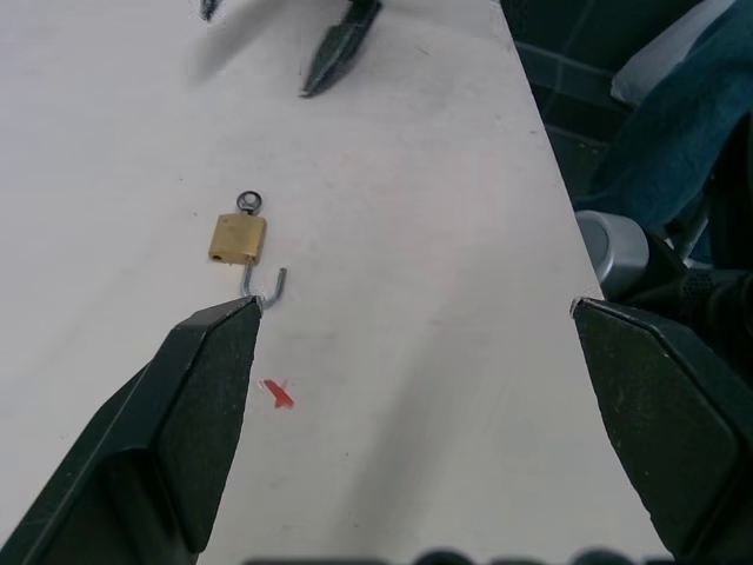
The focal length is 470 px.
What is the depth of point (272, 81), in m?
0.281
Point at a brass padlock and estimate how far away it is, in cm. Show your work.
Location: (239, 232)
Edges: (218, 222), (263, 234)
Apparent size = √((263 − 218)² + (234 − 222)²) = 47 px
Actual size ≈ 2.3 cm
Distance from the camera = focal length × actual size ÷ apparent size = 470 × 2.3 ÷ 47 = 23.0 cm
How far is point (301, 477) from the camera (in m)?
0.174
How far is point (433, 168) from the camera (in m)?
0.263
